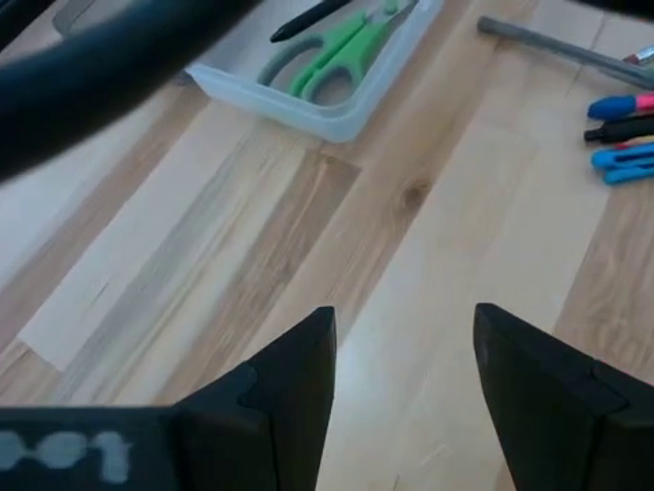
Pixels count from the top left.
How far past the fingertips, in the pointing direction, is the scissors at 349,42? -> 227 mm
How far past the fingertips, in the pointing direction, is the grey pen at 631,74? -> 175 mm
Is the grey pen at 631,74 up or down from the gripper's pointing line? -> up
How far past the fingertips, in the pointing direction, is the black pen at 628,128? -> 152 mm
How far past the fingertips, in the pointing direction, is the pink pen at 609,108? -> 164 mm
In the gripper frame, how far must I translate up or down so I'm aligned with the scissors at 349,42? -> up: 85 mm
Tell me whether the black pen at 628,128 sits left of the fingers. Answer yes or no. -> no
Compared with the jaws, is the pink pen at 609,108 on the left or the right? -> right
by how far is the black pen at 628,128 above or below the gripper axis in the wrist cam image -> up: 36 mm
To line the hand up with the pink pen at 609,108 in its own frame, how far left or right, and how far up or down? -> right: 125 mm / up: 46 mm
